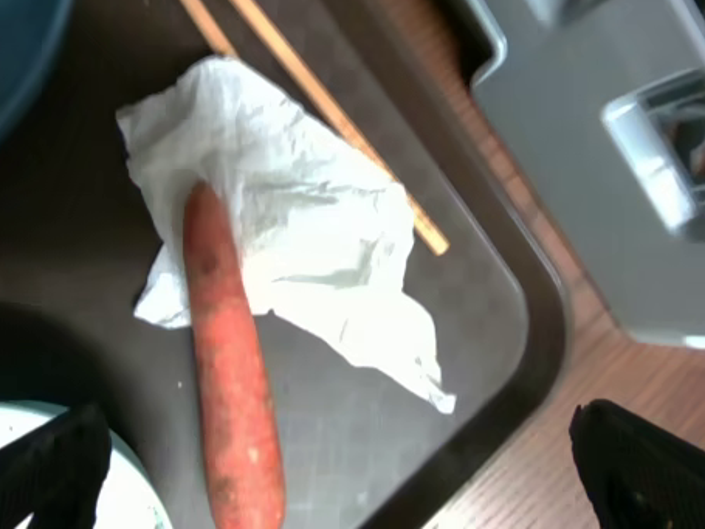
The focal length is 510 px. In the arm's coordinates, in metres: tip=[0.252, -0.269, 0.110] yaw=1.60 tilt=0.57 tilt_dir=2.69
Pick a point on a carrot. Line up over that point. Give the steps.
Carrot: pixel (244, 472)
Spot straight below the gripper: (266, 351)
Gap right in the image: about -0.009 m
Gap up in the image: about -0.041 m
Image right, in the arm's axes = (cos(yaw), sin(yaw)) = (cos(1.60), sin(1.60)) = (-0.029, 1.000)
Image up, in the arm's axes = (-sin(yaw), cos(yaw)) = (-1.000, -0.029)
Move = gap right * image right + gap up * image up = -0.009 * (-0.029, 1.000) + (-0.041) * (-1.000, -0.029) = (0.041, -0.008) m
Goal = tip + move = (0.252, -0.269) + (0.041, -0.008) = (0.293, -0.277) m
Length of the move = sqrt(0.041^2 + (-0.008)^2) = 0.042 m
Lined up already (within 0.02 m)? 0.042 >= 0.02, so no
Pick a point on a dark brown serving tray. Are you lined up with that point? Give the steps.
Dark brown serving tray: pixel (34, 239)
Spot straight below the gripper: (266, 351)
Gap right in the image: about -0.084 m
Gap up in the image: about 0.040 m
Image right, in the arm's axes = (cos(yaw), sin(yaw)) = (cos(1.60), sin(1.60)) = (-0.029, 1.000)
Image up, in the arm's axes = (-sin(yaw), cos(yaw)) = (-1.000, -0.029)
Move = gap right * image right + gap up * image up = -0.084 * (-0.029, 1.000) + 0.040 * (-1.000, -0.029) = (-0.038, -0.085) m
Goal = tip + move = (0.252, -0.269) + (-0.038, -0.085) = (0.214, -0.354) m
Length of the move = sqrt((-0.038)^2 + (-0.085)^2) = 0.093 m
Lined up (within 0.02 m)? 0.093 >= 0.02, so no
